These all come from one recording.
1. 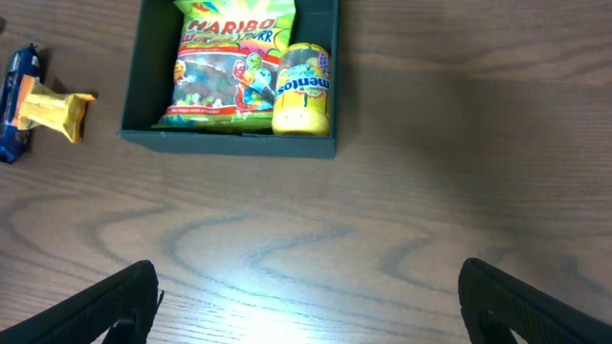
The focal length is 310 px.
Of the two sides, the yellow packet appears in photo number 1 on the left.
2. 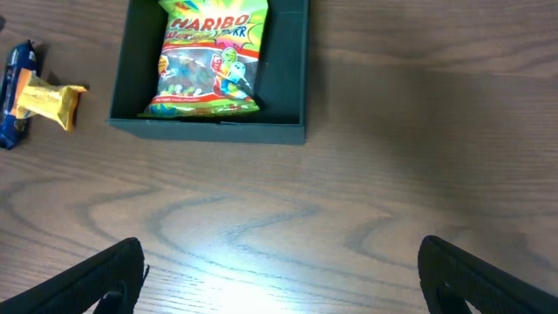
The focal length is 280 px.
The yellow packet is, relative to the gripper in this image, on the left.
